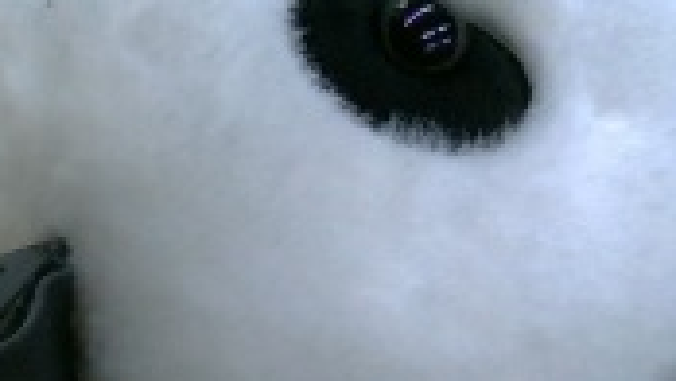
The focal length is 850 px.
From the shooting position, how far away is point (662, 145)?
0.100 meters

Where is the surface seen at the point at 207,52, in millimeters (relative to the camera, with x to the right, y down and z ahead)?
(-15, -16, 99)

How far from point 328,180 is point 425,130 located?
0.043ft

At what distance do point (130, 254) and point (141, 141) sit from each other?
0.015 m

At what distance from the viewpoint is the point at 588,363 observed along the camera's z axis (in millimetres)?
97

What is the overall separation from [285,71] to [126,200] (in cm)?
2.3

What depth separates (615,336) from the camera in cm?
9.8

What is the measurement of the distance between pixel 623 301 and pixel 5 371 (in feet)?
0.221

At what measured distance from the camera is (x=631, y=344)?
0.312ft

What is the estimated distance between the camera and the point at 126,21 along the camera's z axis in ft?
0.333

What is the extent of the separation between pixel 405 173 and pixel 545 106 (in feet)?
0.063

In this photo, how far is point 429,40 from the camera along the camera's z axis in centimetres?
10.2

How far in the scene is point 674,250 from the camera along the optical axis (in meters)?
0.091

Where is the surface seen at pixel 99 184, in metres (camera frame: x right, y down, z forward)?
(-0.027, -0.001, 0.094)

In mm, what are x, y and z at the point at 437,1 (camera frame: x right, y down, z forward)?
(12, -22, 104)

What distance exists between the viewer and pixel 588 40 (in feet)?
0.336

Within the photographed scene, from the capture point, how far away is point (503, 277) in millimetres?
95

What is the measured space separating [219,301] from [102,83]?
0.030 meters
